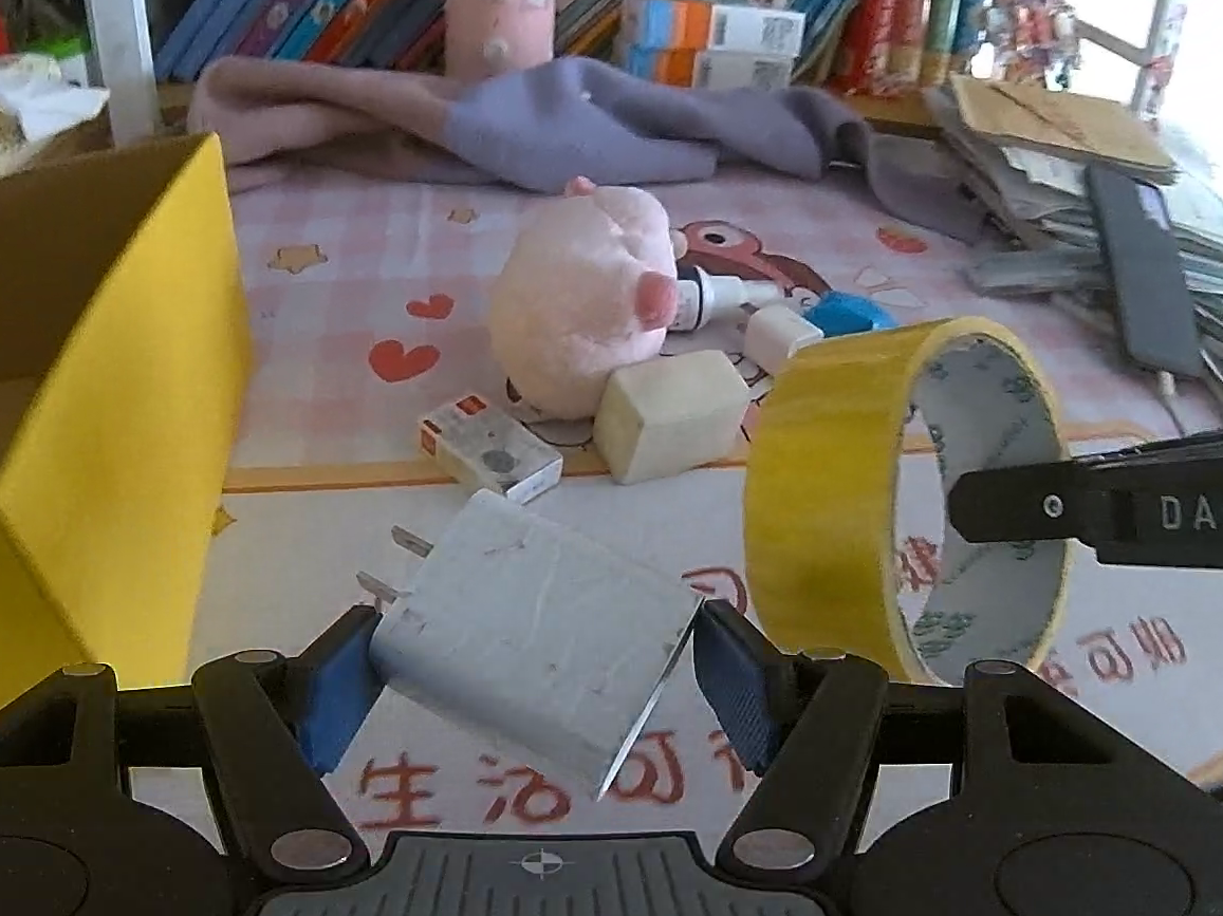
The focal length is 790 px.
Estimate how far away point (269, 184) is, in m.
0.517
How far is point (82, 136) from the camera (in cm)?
53.7
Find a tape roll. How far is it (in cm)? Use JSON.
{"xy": [830, 503], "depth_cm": 14.2}
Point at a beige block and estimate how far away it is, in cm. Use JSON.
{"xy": [671, 413], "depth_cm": 29.1}
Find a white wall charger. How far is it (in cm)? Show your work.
Position in the image: (534, 635)
Edges: (420, 566), (658, 700)
Span in the image = sqrt((658 - 420)^2 + (700 - 566)^2) = 273 px
True span ≈ 4.7 cm
Distance from the camera = focal length * true span / span in the image = 790 * 4.7 / 273 = 13.6 cm
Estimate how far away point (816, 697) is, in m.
0.087
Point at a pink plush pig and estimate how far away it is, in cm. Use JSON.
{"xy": [581, 313], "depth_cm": 28.9}
